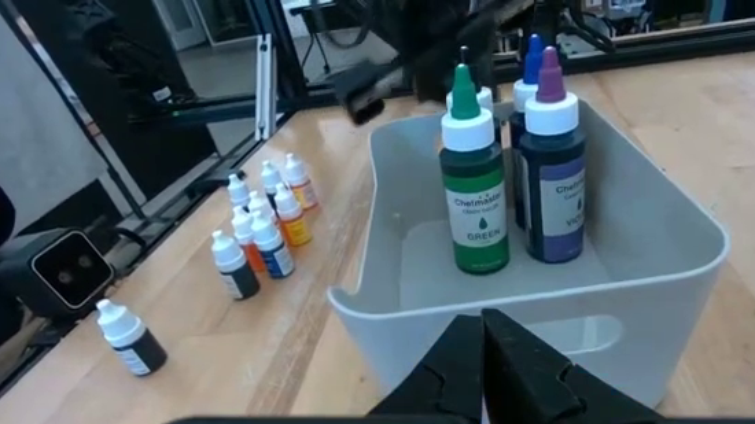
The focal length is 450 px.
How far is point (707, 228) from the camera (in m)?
0.160
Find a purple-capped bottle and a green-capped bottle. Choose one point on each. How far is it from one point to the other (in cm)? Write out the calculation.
Purple-capped bottle: at (552, 142), depth ~ 23.3 cm
Green-capped bottle: at (470, 157), depth ~ 23.3 cm
Gap across the image ~ 4.4 cm
Depth gap = 23.3 - 23.3 = 0.0 cm
Total distance = sqrt(gap across the image**2 + depth gap**2) = sqrt(4.4**2 + 0.0**2) = 4.4 cm
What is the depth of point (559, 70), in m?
0.223
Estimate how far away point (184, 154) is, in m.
2.806
